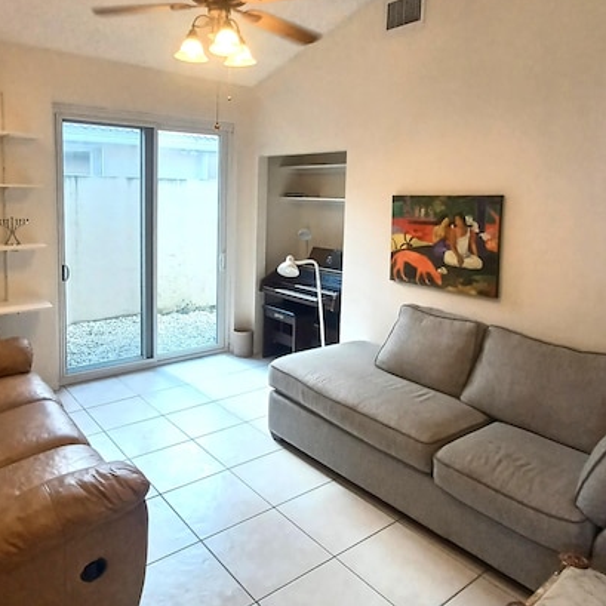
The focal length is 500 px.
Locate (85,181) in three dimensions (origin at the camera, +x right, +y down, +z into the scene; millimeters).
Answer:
(-1817, -1012, 3896)

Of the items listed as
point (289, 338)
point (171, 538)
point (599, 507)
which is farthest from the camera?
point (289, 338)

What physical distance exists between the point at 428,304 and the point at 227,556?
6.60 feet

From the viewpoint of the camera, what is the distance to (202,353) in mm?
4997

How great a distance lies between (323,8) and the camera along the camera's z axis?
135 inches

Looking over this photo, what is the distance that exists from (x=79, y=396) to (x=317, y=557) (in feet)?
7.90

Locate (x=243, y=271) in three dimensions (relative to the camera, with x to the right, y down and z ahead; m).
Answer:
(-0.62, -0.33, 5.02)

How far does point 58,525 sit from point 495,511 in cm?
174

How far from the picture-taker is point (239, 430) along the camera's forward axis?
360cm

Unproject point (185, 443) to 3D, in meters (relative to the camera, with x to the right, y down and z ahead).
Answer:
(-0.79, 0.91, 3.37)

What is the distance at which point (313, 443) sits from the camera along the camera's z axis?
3.20 meters

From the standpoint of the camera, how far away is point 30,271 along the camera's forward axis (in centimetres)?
369

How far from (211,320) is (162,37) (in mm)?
2701

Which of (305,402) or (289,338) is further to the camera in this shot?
(289,338)

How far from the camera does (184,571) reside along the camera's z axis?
233cm

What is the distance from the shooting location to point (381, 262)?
3794 millimetres

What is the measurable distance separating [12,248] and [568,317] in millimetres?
3573

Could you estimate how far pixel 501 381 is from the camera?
9.52ft

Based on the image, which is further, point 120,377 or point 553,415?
point 120,377

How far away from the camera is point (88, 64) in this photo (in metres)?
3.62

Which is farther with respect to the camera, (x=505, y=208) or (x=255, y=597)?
(x=505, y=208)

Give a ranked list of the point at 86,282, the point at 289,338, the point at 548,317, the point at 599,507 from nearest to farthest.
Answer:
the point at 599,507
the point at 548,317
the point at 86,282
the point at 289,338

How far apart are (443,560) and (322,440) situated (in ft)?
2.86
